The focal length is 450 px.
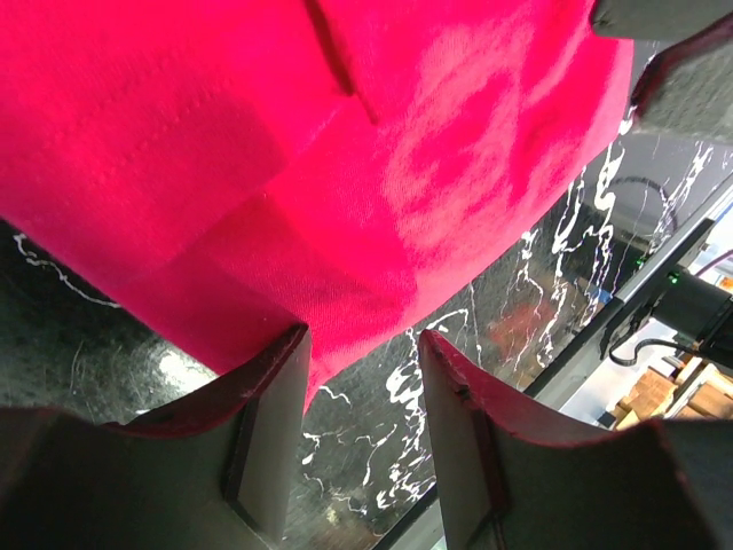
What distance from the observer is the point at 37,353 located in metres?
0.10

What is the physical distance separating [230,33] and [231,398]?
2.61 inches

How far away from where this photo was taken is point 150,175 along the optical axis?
83mm

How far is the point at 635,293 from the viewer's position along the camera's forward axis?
1.511 ft

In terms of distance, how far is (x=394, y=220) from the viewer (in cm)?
13.6

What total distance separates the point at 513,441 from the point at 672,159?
0.35 meters

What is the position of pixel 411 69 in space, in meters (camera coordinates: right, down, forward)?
(0.011, -0.052, 0.110)

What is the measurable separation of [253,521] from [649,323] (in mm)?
602

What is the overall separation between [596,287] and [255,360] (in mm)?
341

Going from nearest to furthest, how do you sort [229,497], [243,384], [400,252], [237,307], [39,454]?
1. [39,454]
2. [229,497]
3. [243,384]
4. [237,307]
5. [400,252]

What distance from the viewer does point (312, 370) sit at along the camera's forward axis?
149 millimetres

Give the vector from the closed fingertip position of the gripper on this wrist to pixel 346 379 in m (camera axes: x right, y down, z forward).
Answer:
(-0.007, 0.024, 0.043)

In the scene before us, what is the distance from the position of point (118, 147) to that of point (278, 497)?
3.40 inches

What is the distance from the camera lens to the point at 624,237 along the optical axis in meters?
0.35

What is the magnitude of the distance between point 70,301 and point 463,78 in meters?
0.12

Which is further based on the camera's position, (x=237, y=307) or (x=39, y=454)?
(x=237, y=307)

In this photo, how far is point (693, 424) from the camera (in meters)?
0.03

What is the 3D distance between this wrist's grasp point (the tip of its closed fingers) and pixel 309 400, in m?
0.04

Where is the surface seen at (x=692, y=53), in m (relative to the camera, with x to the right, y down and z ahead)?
(0.047, -0.033, 0.064)

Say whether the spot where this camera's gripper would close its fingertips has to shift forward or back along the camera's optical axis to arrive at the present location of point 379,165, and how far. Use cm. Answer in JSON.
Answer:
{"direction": "back", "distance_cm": 2.7}

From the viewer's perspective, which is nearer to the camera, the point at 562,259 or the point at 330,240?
the point at 330,240

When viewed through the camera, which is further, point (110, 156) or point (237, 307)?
point (237, 307)

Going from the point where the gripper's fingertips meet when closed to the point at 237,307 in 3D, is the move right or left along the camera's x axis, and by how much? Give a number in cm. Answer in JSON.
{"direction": "left", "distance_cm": 3.1}

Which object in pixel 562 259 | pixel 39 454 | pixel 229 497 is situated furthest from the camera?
pixel 562 259

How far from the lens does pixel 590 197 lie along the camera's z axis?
26.1cm

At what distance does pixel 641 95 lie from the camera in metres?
0.07

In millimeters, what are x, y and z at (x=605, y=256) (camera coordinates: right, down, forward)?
(182, -18, 341)
